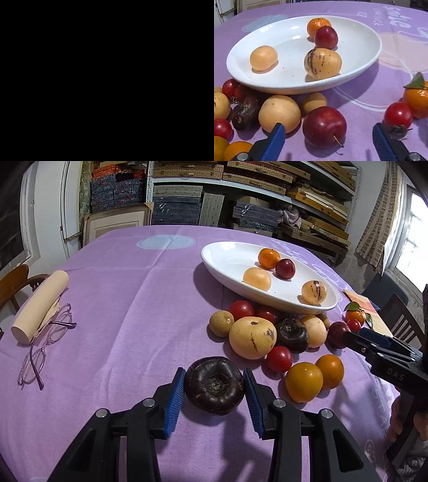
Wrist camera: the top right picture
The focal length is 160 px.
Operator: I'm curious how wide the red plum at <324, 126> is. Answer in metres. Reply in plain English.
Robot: Side to side, the width of the red plum at <324, 126> is about 0.040 metres.
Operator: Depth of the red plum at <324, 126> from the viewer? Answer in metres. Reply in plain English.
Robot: The red plum at <324, 126> sits 0.130 metres from the camera.
